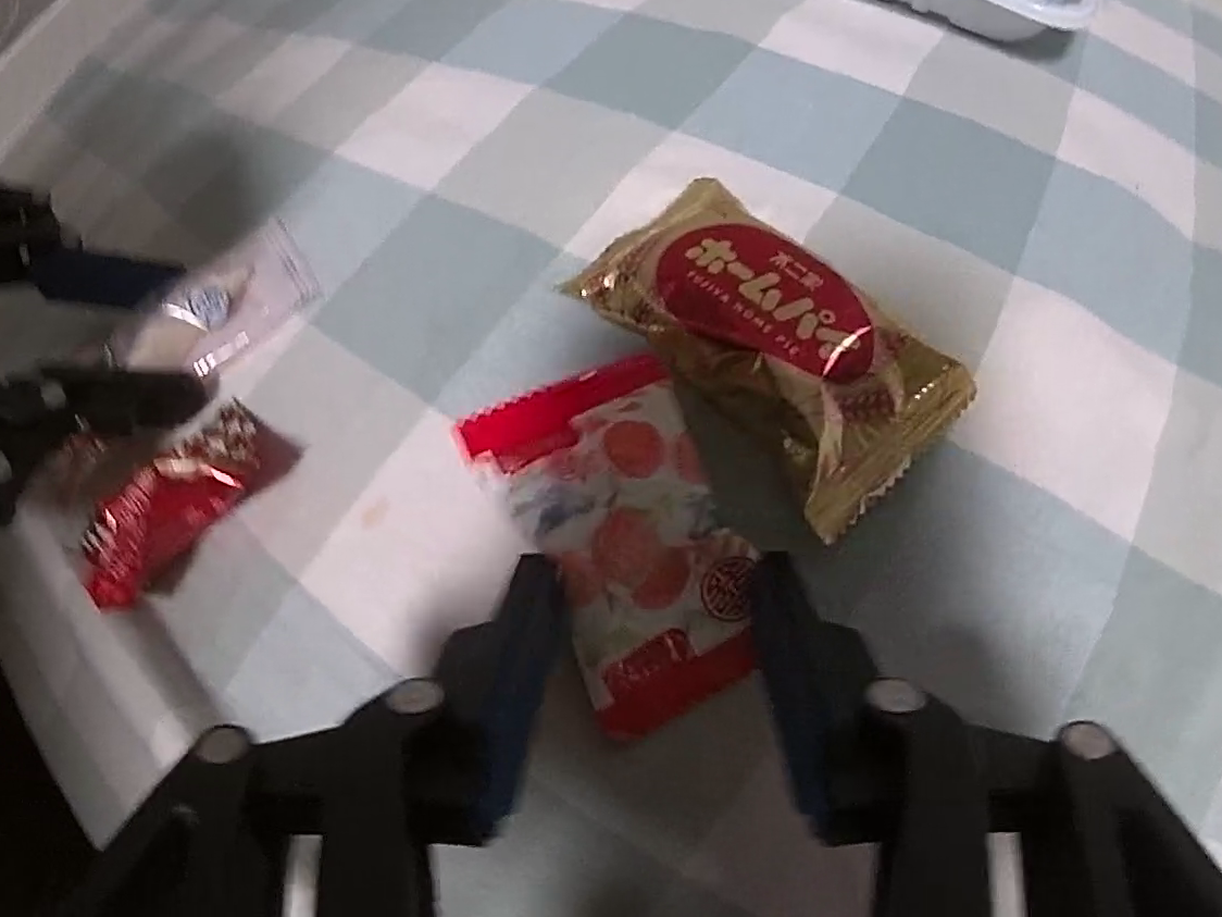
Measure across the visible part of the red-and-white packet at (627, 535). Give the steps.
Physical size ≈ 6.8 cm
Opposite edges: (552, 385), (708, 695)
Size in pixels = √((708 − 552)² + (695 − 385)²) = 347 px
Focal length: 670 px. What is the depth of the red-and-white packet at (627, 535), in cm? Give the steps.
Distance = focal length × physical size / size in pixels = 670 × 6.8 / 347 = 13.1 cm
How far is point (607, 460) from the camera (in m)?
0.130
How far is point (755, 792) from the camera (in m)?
0.108
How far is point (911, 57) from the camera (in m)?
0.192
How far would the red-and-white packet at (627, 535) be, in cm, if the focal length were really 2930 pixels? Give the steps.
Distance = focal length × physical size / size in pixels = 2930 × 6.8 / 347 = 57.4 cm
